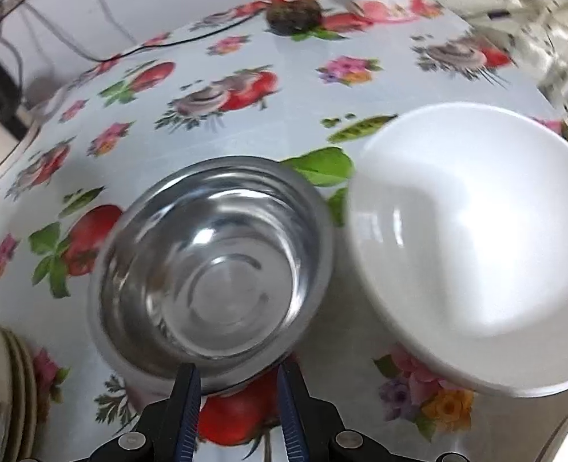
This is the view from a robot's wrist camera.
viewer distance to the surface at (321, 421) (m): 0.083
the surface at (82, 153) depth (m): 0.334
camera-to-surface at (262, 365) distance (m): 0.121
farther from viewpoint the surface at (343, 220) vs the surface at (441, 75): surface at (441, 75)
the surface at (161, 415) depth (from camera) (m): 0.080
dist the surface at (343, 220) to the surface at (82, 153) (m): 0.297
